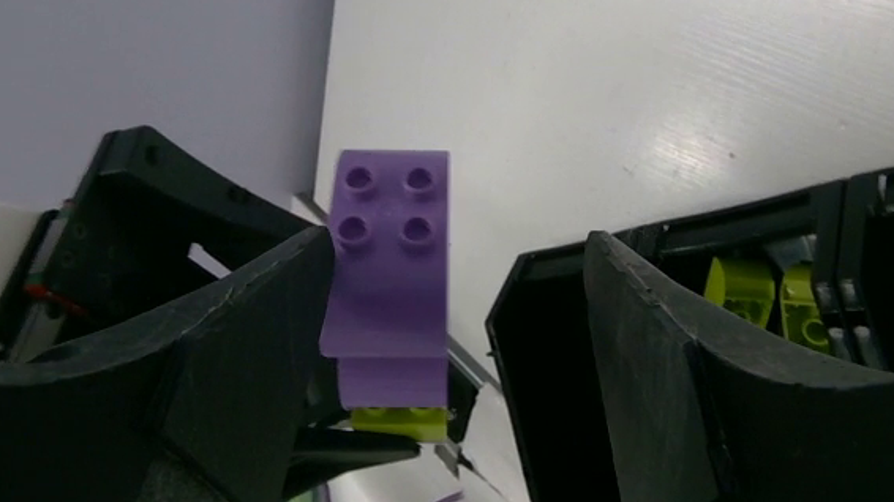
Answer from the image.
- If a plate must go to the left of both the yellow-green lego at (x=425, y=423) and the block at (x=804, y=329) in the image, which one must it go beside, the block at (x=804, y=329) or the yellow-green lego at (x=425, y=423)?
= the yellow-green lego
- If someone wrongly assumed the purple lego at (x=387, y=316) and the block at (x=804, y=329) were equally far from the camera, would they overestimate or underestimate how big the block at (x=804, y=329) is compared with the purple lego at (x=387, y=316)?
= underestimate
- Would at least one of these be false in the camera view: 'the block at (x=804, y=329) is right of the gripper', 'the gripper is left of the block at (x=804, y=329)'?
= no
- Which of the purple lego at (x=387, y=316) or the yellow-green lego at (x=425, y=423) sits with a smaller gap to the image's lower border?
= the yellow-green lego
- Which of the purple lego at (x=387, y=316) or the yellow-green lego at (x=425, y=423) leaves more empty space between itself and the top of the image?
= the yellow-green lego
